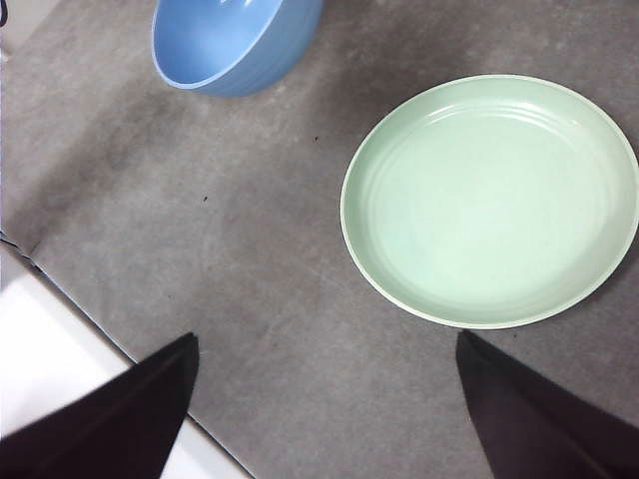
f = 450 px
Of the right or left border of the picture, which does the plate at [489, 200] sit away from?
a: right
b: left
b

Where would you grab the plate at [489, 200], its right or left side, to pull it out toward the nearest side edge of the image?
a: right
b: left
a

